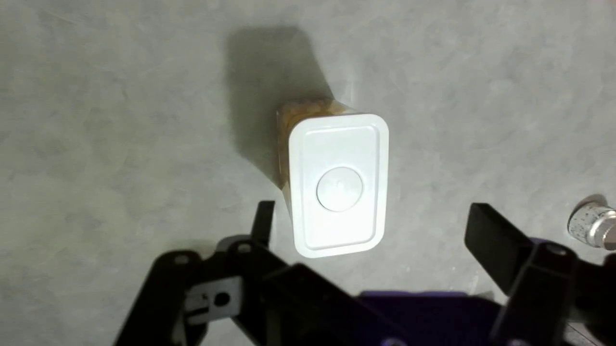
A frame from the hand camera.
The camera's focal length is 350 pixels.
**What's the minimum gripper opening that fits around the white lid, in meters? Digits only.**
0.104

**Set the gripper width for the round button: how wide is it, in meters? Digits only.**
0.050

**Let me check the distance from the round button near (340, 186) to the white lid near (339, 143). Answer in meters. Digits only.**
0.048

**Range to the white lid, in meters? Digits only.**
0.356

